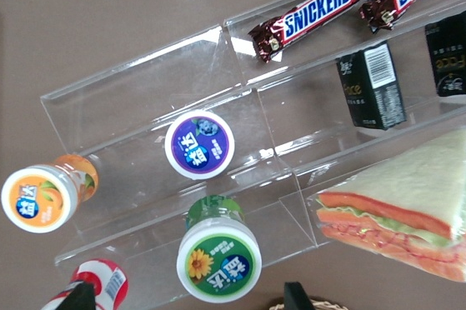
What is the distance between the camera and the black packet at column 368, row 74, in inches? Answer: 10.8 inches
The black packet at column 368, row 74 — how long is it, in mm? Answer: 72 millimetres
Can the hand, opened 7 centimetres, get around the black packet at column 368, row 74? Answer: Yep
